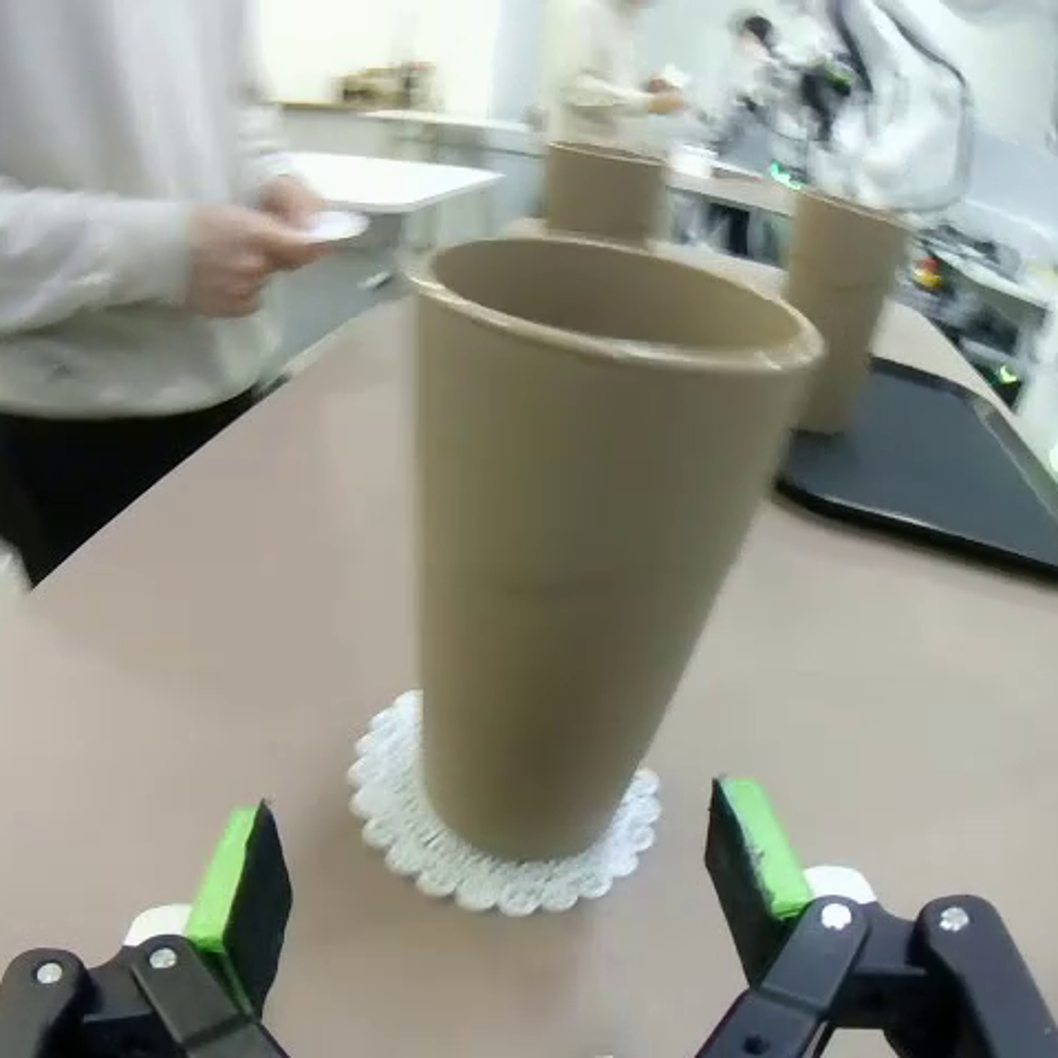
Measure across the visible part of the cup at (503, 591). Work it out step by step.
Physical size: about 15.5 cm
Edges: (426, 779), (645, 247)
Size in the image = sqrt((645 - 426)^2 + (779 - 247)^2) = 575 px
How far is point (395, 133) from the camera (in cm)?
386.4
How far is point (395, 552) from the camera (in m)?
0.338
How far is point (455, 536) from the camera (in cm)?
16.3
